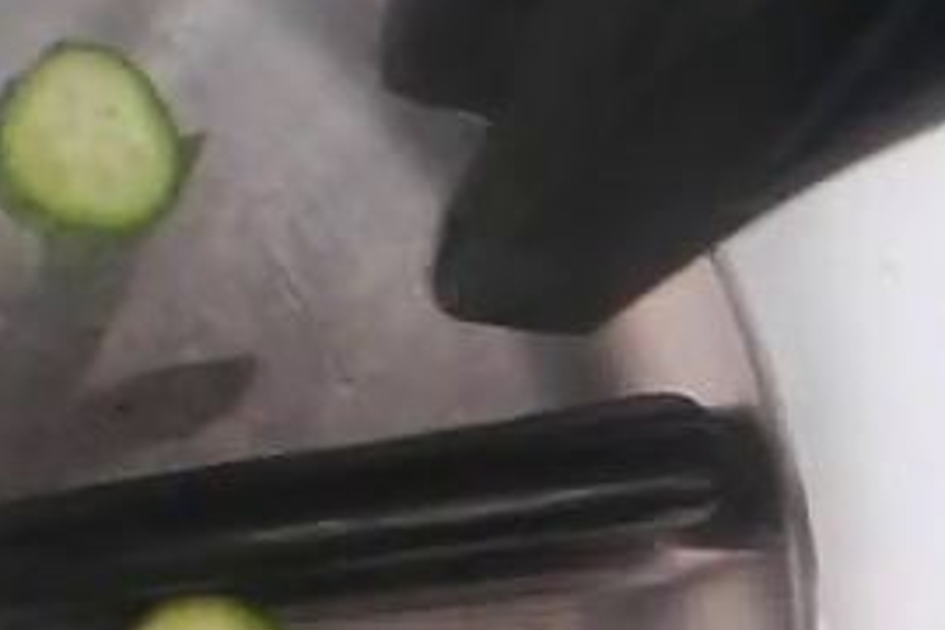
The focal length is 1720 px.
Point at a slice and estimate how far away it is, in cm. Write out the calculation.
Pixel: (75, 152)
Edges: (21, 76), (143, 229)
Size in the image = sqrt((143 - 21)^2 + (229 - 76)^2) = 196 px
True size: about 2.5 cm
Depth = focal length * true size / size in the image = 1720 * 2.5 / 196 = 21.9 cm
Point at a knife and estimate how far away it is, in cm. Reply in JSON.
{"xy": [551, 495], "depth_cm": 22.6}
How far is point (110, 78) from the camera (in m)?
0.225
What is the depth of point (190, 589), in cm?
20.9
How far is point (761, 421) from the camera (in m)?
0.246
